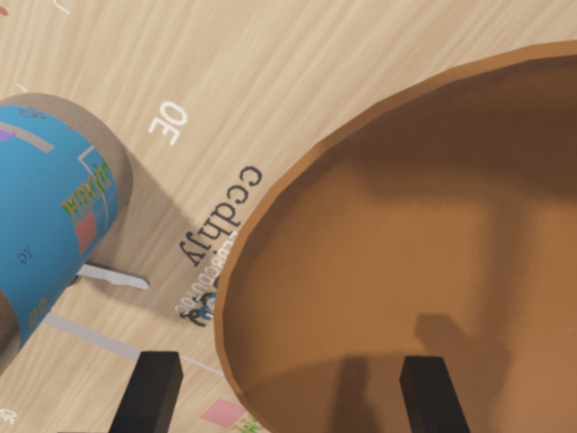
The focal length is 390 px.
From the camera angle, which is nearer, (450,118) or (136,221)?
(450,118)

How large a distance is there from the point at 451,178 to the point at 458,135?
20 millimetres

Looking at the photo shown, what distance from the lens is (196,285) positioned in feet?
0.606

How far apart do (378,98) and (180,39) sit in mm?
68

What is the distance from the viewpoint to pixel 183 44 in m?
0.129

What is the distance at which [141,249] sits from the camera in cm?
17.4

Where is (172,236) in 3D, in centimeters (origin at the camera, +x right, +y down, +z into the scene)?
(-5.0, 0.9, 17.0)

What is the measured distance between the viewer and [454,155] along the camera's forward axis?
0.462 feet

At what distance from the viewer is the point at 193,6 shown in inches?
4.85

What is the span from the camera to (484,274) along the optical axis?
0.561 ft

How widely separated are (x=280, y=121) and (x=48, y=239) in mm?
81

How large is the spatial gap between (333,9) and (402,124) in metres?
0.042

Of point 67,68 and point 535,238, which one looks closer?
point 67,68

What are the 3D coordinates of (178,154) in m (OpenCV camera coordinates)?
(-0.042, -0.023, 0.150)

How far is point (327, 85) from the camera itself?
0.135 metres

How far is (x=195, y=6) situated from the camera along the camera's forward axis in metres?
0.123

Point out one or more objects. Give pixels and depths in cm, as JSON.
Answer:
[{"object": "bowl", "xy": [436, 264], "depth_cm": 16.9}]
